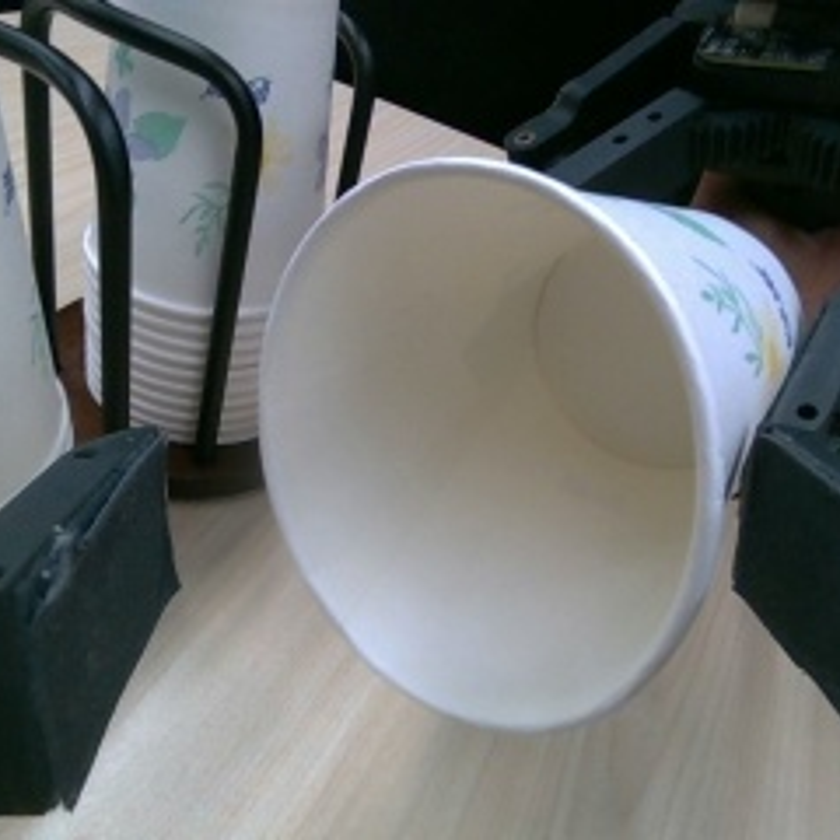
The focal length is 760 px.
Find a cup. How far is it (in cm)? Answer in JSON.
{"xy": [526, 348], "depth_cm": 15.0}
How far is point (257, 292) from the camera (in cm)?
21.0
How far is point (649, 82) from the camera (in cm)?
18.6
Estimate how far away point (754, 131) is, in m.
0.171
